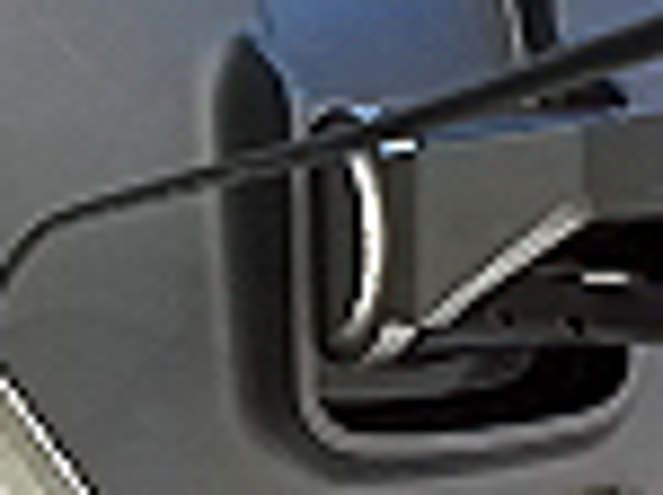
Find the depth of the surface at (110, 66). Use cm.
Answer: The depth is 39.3 cm.
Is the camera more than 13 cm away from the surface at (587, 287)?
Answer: Yes
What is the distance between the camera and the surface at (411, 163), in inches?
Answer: I'd say 13.1 in.
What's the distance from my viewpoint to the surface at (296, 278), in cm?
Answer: Its depth is about 39.4 cm.
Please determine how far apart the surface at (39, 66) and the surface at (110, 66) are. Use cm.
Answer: Close to 3.5 cm.
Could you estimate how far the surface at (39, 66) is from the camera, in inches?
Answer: About 15.0 in from the camera.
